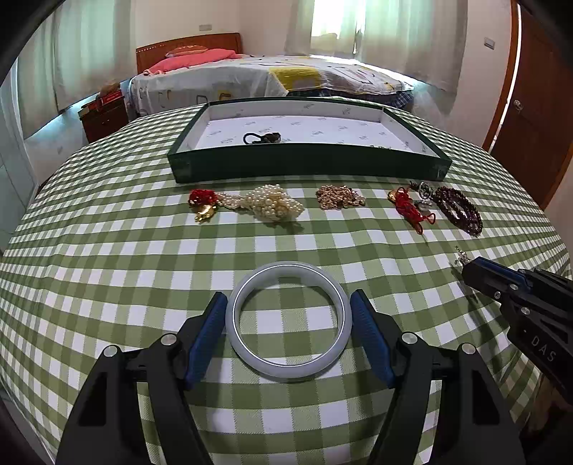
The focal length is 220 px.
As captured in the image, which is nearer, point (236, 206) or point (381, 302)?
point (381, 302)

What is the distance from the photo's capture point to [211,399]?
0.282ft

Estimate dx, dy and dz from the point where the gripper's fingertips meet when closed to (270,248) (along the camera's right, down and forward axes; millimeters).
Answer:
(-13, -29, 24)

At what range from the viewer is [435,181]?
242 millimetres

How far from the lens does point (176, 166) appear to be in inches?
7.22

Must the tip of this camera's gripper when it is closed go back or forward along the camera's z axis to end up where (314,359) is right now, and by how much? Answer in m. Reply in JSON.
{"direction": "back", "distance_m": 0.031}

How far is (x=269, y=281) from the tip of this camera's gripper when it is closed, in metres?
0.02

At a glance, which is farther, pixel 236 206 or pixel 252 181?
pixel 252 181

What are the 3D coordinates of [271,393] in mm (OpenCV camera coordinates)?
(-9, 79, 92)

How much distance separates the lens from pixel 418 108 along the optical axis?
132.9 cm

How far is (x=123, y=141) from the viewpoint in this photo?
30.9cm

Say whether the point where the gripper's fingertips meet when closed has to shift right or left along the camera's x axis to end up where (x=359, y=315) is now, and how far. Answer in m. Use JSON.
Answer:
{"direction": "right", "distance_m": 0.035}

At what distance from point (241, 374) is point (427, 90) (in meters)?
2.00

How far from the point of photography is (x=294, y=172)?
214 millimetres

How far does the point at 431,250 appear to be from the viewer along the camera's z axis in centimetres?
16.1

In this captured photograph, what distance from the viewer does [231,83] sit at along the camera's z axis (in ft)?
1.98

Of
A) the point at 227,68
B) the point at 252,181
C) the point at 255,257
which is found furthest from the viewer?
the point at 227,68

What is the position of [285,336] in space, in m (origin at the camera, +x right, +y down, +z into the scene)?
(-0.002, 0.054, 0.114)

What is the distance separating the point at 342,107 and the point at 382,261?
0.33 m

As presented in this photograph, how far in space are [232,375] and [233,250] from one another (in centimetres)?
8.5

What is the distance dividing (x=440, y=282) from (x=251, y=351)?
0.14 meters

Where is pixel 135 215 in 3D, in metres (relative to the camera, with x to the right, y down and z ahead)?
(-0.148, -0.023, 0.172)

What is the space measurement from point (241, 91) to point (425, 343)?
2.574 feet

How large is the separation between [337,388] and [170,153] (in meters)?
0.23

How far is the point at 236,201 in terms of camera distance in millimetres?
178

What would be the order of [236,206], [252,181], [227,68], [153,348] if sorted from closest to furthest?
[153,348], [236,206], [252,181], [227,68]

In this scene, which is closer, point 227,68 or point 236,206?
point 236,206
